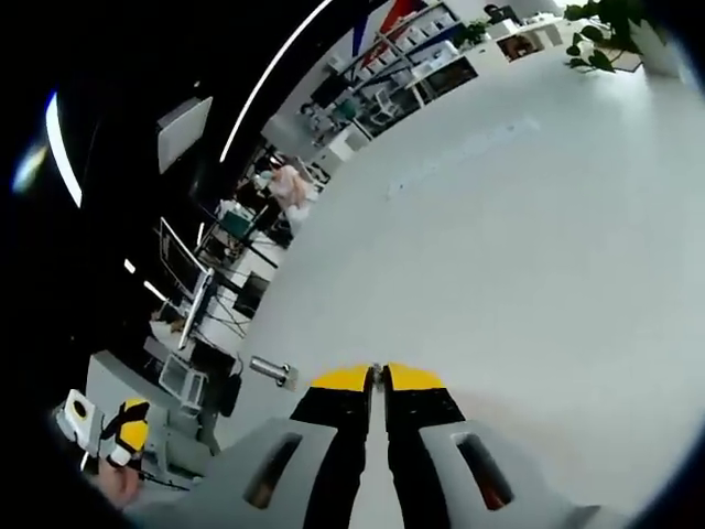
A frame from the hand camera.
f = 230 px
Query: Pick the farther one: pixel (351, 148) or pixel (412, 411).
A) pixel (412, 411) B) pixel (351, 148)
Result: B
Query: Is pixel (209, 235) in excess of 620 cm from the lens?
A) Yes B) No
Result: B
Query: Please tell me the depth of pixel (456, 285) as seen from the camera.
A) 152 cm B) 40 cm C) 78 cm D) 20 cm
Result: D
Query: Give me the depth of pixel (391, 326).
A) 109 cm B) 238 cm C) 23 cm D) 50 cm
Result: C
Query: camera to pixel (470, 137) distance pls
A) 35 cm B) 17 cm C) 149 cm D) 72 cm
Result: A
Query: Can you measure pixel (456, 285) to pixel (470, 137)?
A) 47 cm B) 31 cm C) 71 cm D) 108 cm
Result: B
Query: Could you check if pixel (490, 339) is closer to the camera than 30 cm?
A) Yes B) No
Result: A
